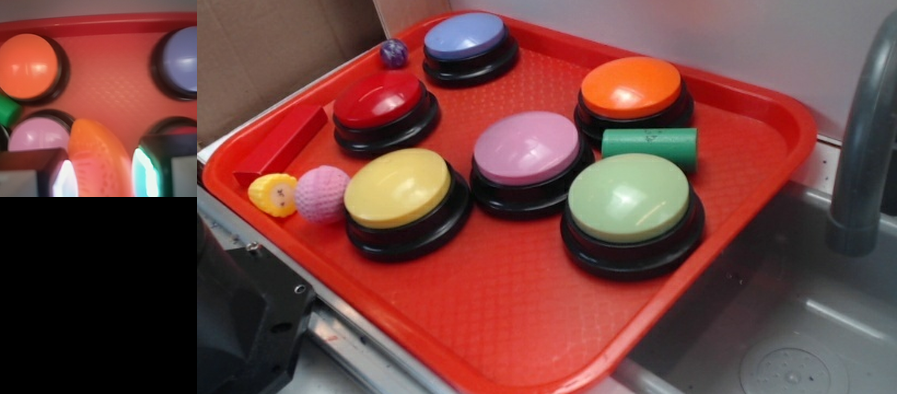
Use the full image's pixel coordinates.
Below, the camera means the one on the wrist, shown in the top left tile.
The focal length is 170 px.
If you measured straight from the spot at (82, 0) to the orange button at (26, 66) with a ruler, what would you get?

8.9 cm.

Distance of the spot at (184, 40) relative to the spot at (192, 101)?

7.5 cm.

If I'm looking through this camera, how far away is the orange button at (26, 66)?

17.5 cm.

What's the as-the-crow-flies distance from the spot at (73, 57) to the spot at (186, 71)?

13.0 cm.

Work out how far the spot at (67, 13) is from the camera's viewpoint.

19.3 cm.

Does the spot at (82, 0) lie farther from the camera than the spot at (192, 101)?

No.

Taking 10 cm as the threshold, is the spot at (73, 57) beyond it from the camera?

Yes.

